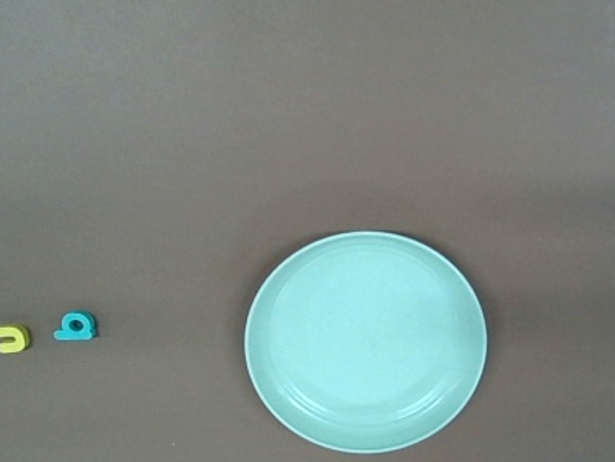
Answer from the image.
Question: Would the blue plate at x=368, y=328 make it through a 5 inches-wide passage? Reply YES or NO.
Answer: NO.

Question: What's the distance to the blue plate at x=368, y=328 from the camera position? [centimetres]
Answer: About 50.8 centimetres.

